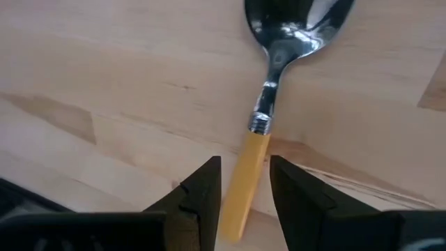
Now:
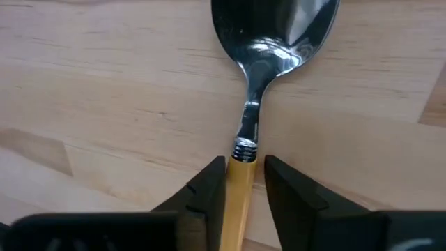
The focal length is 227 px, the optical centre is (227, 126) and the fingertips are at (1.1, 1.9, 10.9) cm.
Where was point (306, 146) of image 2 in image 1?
[317, 123]
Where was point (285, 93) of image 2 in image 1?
[302, 74]
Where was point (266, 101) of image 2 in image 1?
[284, 81]
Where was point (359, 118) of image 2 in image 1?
[366, 100]
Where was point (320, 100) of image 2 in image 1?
[333, 82]
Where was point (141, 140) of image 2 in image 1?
[165, 112]
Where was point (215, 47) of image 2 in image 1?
[242, 28]
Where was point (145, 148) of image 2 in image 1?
[168, 120]
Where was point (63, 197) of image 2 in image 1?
[84, 164]
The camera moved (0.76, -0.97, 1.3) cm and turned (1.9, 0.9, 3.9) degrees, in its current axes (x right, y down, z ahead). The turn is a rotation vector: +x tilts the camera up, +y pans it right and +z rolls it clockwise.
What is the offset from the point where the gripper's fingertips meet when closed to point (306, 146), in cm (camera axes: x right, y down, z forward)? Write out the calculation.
Same point in image 1: (317, 123)
Lens distortion: small
With the camera's turn undone = (317, 123) rotated by (-1.9, -0.9, -3.9) degrees = (313, 125)
Shift in y = 125 − 146 = -21 px
Pixels from centre = 125 − 126 = -1 px
Depth = (focal length × move down − pixels from centre × move ahead) ÷ shift = (227 × (-0.97) − (-1) × 1.3) ÷ (-21) = (-220.19 − (-1.3)) ÷ (-21) = -218.89 ÷ (-21) = 10.4 cm
Right of the camera = (x − centre x) × depth ÷ focal length = (306 − 227) × 10.4 ÷ 227 = 3.6 cm
Down from the camera = (y − centre y) × depth ÷ focal length = (146 − 126) × 10.4 ÷ 227 = 0.9 cm
Offset = (right, down, depth) − fingertips = (3.6, 0.9, 10.4) − (1.1, 1.9, 10.9) = (2.5, -1.0, -0.5) cm
Between the fingers? maybe
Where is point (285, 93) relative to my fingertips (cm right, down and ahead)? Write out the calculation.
Same point in image 1: (302, 74)
Lens distortion: small
With the camera's turn undone = (302, 74) rotated by (-1.9, -0.9, -3.9) degrees = (294, 77)
Shift in y = 77 − 93 = -16 px
Pixels from centre = 77 − 126 = -49 px
Depth = (focal length × move down − pixels from centre × move ahead) ÷ shift = (227 × (-0.97) − (-49) × 1.3) ÷ (-16) = (-220.19 − (-63.7)) ÷ (-16) = -156.49 ÷ (-16) = 9.8 cm
Right of the camera = (x − centre x) × depth ÷ focal length = (285 − 227) × 9.8 ÷ 227 = 2.5 cm
Down from the camera = (y − centre y) × depth ÷ focal length = (93 − 126) × 9.8 ÷ 227 = -1.4 cm
Offset = (right, down, depth) − fingertips = (2.5, -1.4, 9.8) − (1.1, 1.9, 10.9) = (1.4, -3.3, -1.1) cm
Between the fingers? no
